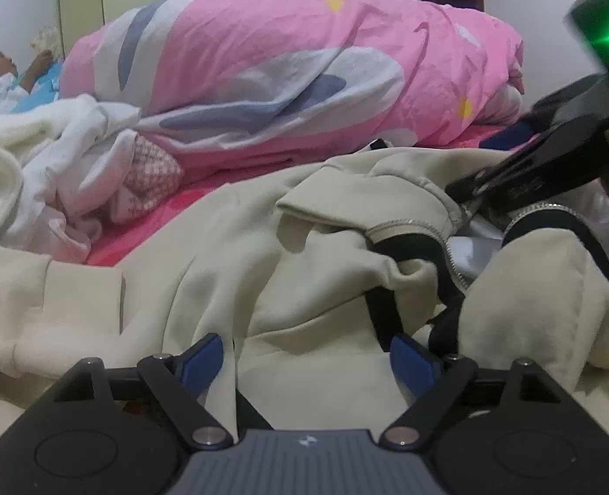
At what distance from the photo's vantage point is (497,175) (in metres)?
0.16

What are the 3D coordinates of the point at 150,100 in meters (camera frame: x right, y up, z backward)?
(-0.218, 0.212, -0.397)

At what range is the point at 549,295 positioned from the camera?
0.293 ft

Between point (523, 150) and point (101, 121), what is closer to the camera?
point (523, 150)

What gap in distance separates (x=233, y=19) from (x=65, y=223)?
1.054ft

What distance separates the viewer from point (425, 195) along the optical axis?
0.711ft

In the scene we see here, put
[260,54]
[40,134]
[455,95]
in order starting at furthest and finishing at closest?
[455,95]
[260,54]
[40,134]

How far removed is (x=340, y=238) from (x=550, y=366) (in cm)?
12.7

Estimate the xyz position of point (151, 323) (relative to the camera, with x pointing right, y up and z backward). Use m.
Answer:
(-0.082, -0.040, -0.158)

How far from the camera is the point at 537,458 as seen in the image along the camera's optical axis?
0.138 feet

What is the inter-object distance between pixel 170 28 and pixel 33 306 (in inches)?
14.59

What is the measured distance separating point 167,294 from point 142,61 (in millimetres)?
373

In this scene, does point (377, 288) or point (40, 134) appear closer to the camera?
point (377, 288)

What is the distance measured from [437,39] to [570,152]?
1.766 feet

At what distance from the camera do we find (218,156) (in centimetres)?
41.3

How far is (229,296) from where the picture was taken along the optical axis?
6.45 inches

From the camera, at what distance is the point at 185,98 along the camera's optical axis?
389 mm

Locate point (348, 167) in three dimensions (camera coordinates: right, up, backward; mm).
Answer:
(36, 66, -264)

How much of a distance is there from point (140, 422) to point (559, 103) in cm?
27.8

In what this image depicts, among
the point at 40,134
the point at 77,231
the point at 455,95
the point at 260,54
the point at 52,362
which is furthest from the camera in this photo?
the point at 455,95

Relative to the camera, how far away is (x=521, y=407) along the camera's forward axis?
0.06m

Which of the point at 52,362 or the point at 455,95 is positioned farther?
the point at 455,95

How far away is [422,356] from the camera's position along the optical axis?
11.0 centimetres
